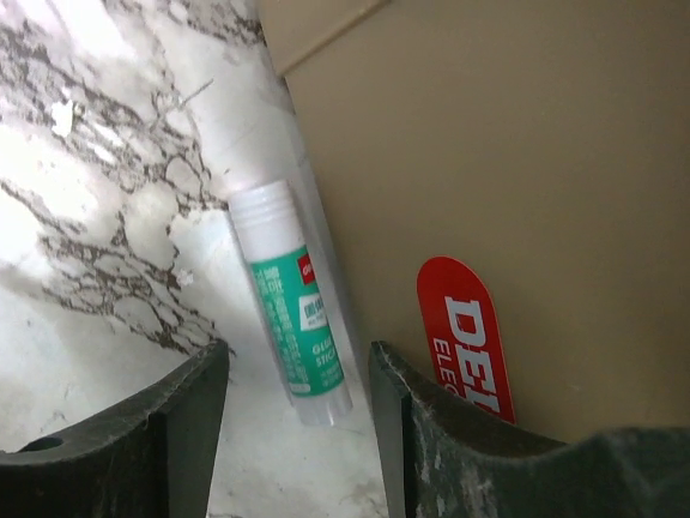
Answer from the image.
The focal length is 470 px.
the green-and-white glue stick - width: 19mm
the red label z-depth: 112mm
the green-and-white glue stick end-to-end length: 80mm
